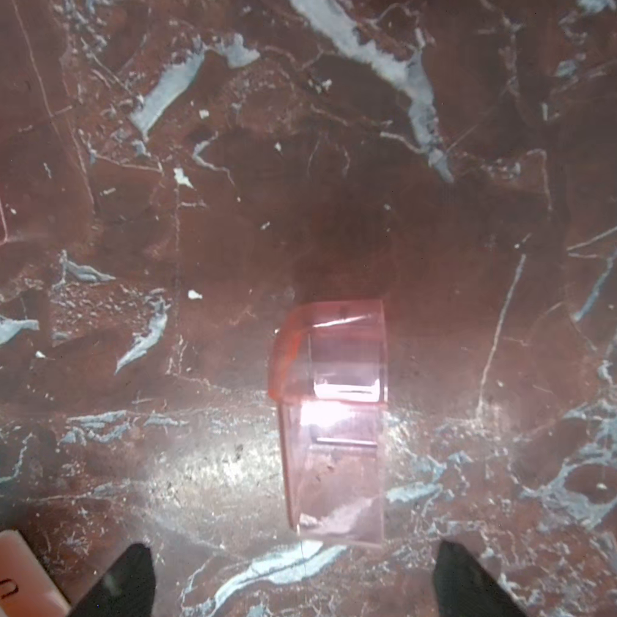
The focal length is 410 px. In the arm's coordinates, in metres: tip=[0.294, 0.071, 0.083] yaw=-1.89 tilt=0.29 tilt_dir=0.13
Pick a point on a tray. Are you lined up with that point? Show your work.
Tray: pixel (334, 425)
Where the gripper would land: (318, 425)
Gap right in the image ≈ 0.006 m
Gap up in the image ≈ 0.000 m
Image right, in the arm's axes = (cos(yaw), sin(yaw)) = (cos(-1.89), sin(-1.89)) = (-0.314, -0.949)
Image up, in the arm's axes = (-sin(yaw), cos(yaw)) = (0.949, -0.314)
Move = gap right × image right + gap up × image up = 0.006 × (-0.314, -0.949) + 0.000 × (0.949, -0.314) = (-0.002, -0.006) m
New position = tip + move = (0.294, 0.071) + (-0.002, -0.006) = (0.292, 0.065) m
Distance to move = √((-0.002)² + (-0.006)²) = 0.006 m
Lined up (within 0.02 m)? 0.006 < 0.02, so yes
